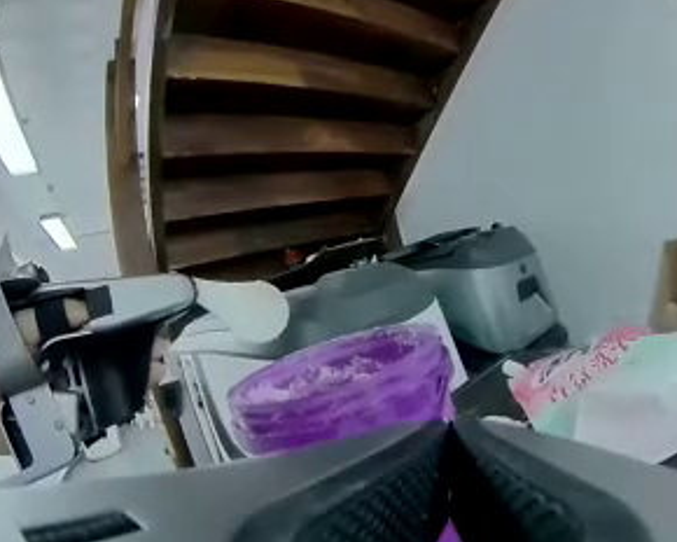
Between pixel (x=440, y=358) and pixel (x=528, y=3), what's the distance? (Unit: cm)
158.6
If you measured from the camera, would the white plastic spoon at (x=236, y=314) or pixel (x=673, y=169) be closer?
white plastic spoon at (x=236, y=314)
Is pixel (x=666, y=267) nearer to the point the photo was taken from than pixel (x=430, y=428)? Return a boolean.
False
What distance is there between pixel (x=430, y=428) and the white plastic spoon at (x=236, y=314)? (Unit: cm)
21.0
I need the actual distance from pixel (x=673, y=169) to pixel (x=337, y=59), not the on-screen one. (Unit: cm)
134.8
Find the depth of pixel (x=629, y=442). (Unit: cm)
19.9
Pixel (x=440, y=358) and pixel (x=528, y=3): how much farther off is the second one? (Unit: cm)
83.8
